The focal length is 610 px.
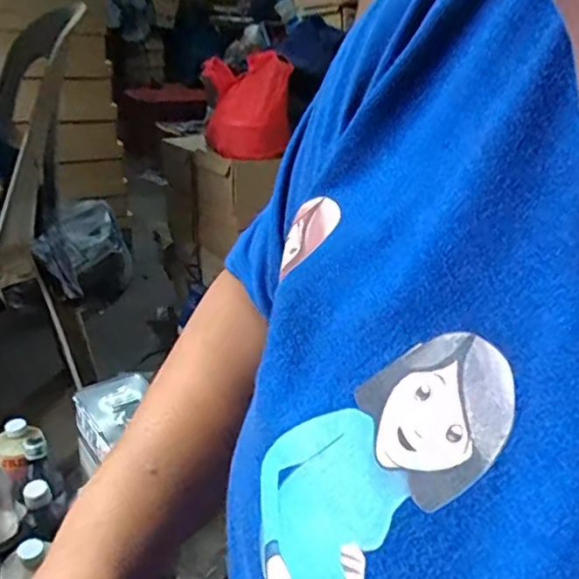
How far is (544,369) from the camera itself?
0.152 meters

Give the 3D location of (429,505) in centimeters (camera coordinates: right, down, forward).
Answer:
(3.5, 5.4, 15.2)

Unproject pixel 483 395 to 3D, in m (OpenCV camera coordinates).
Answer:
(0.051, 0.028, 0.159)

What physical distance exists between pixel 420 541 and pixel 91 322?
1.500 meters

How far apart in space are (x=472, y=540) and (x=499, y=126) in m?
0.116

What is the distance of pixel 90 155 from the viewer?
1882 mm

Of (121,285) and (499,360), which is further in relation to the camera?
(121,285)

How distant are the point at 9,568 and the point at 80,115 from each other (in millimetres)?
1381

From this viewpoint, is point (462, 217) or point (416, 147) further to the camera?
point (416, 147)

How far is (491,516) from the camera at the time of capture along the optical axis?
0.144 meters

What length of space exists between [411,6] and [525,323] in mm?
124

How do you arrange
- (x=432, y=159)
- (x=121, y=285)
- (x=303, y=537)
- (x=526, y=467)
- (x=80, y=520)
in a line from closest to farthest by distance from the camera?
(x=526, y=467) → (x=303, y=537) → (x=432, y=159) → (x=80, y=520) → (x=121, y=285)

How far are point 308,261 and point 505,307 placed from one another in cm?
7.2

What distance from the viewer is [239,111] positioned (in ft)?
3.766

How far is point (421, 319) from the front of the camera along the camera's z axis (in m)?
0.180

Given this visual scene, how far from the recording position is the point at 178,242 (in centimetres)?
154.6

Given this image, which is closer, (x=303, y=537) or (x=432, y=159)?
(x=303, y=537)

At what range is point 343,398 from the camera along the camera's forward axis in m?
0.181

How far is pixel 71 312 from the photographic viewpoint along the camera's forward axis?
1085 millimetres

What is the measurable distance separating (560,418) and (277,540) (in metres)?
0.083

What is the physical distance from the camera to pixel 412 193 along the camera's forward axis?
20.1 centimetres

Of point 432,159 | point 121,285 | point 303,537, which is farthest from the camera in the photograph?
point 121,285

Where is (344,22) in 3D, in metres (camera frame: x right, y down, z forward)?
(0.113, -0.552, 1.249)
